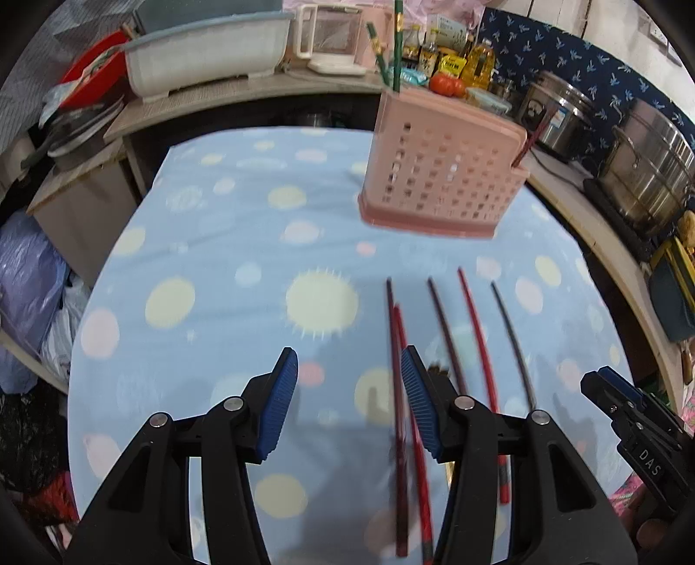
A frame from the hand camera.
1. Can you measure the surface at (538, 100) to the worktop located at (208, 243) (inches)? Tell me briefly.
Looks like 36.9in.
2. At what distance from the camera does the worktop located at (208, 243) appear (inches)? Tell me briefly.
Around 9.8in.
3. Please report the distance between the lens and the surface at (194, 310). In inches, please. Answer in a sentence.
It's roughly 8.0in from the lens.
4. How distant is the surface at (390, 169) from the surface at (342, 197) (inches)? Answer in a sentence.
I get 3.5in.
